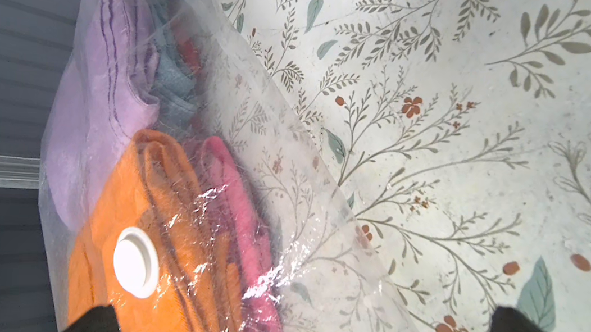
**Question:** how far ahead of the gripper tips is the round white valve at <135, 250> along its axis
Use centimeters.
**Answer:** Looking down the gripper's axis, the fingertips are behind the round white valve at <135, 250> by 17.1 centimeters.

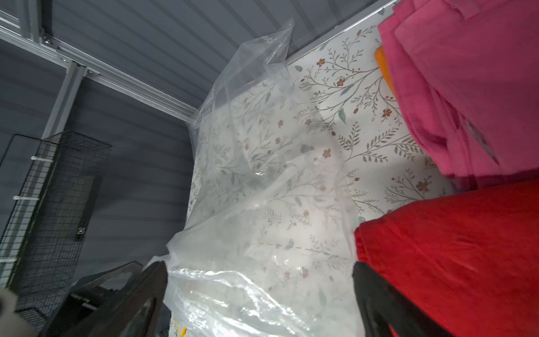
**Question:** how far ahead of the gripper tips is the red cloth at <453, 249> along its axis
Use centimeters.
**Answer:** Looking down the gripper's axis, the fingertips are behind the red cloth at <453, 249> by 4.7 centimeters.

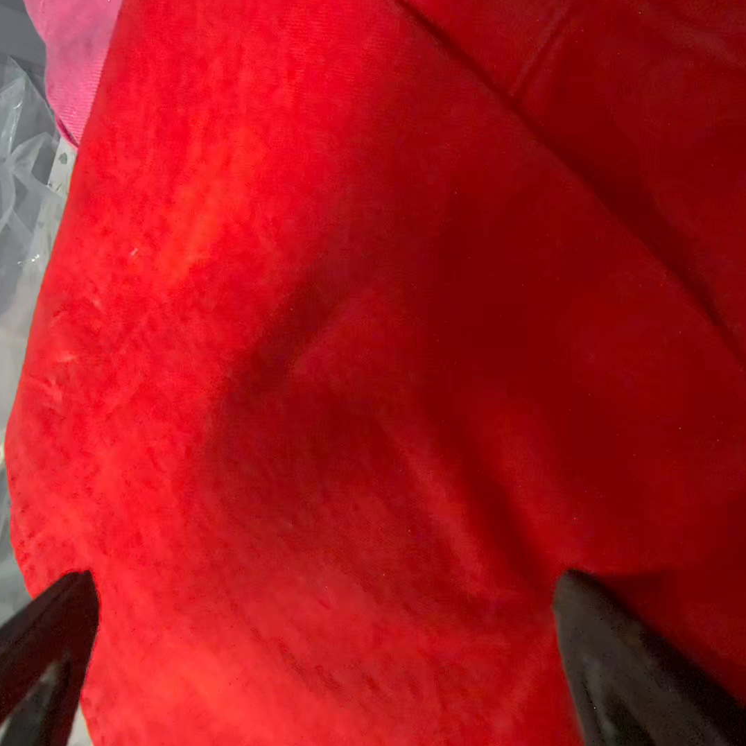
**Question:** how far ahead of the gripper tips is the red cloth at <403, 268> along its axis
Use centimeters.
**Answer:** Looking down the gripper's axis, the fingertips are behind the red cloth at <403, 268> by 3.3 centimeters.

